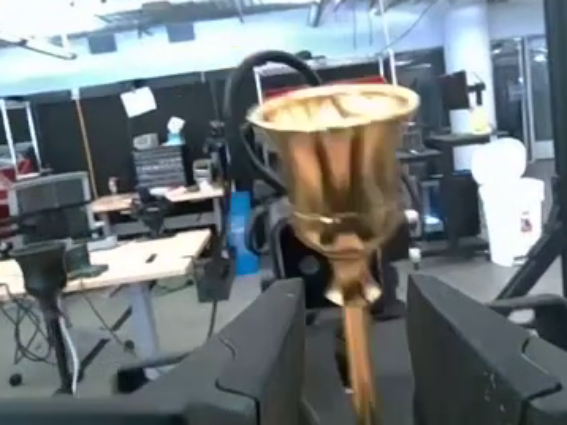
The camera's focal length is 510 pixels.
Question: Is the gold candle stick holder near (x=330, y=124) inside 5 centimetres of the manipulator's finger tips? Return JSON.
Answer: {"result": true}

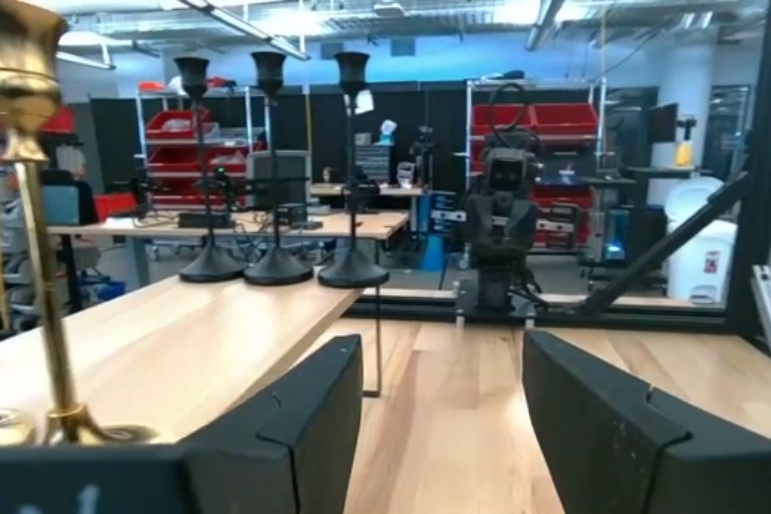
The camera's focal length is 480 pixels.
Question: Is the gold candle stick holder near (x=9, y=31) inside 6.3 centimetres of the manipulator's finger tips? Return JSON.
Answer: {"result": false}

